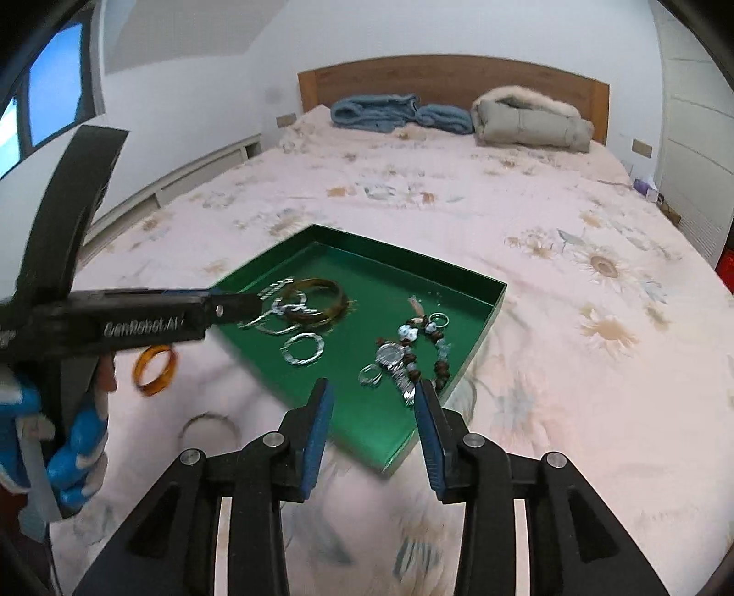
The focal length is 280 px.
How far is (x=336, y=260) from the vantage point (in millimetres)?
390

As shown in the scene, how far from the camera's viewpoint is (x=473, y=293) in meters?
0.304

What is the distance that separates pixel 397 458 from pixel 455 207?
0.455 metres

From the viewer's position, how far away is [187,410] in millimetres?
227

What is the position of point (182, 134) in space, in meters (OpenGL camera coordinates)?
(-1.115, 1.040, -1.122)

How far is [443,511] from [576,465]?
110mm

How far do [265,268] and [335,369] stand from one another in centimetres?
20.8

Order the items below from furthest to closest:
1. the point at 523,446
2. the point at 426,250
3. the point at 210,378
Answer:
the point at 426,250 > the point at 210,378 > the point at 523,446

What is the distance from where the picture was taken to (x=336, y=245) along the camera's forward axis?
0.412m

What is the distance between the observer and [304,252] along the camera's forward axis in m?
0.419

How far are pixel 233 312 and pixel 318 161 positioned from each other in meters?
0.957

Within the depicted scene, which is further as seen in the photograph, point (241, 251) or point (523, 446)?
point (241, 251)

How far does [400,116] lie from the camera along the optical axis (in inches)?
42.76

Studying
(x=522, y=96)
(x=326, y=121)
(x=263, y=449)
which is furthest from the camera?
(x=326, y=121)

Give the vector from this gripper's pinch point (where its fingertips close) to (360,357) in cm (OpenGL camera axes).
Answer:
(-1.3, -0.5, -13.3)

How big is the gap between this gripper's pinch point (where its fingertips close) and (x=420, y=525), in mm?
112

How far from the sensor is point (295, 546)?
14.1 centimetres

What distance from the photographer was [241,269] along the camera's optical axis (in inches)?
13.70

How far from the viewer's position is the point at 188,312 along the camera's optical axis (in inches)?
4.08

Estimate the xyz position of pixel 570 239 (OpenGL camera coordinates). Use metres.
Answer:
(0.335, 0.124, -0.384)

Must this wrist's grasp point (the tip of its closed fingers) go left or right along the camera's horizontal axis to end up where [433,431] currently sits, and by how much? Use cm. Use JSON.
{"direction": "right", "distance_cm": 1.9}

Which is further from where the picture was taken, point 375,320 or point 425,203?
point 425,203

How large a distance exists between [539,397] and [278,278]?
34.4 centimetres

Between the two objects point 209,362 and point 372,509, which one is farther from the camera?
point 209,362

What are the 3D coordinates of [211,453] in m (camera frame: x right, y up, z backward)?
(-0.141, -0.123, -0.194)

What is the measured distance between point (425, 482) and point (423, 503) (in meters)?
0.016

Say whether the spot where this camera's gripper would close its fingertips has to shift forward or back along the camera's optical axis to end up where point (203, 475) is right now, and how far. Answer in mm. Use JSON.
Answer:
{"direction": "back", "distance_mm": 69}
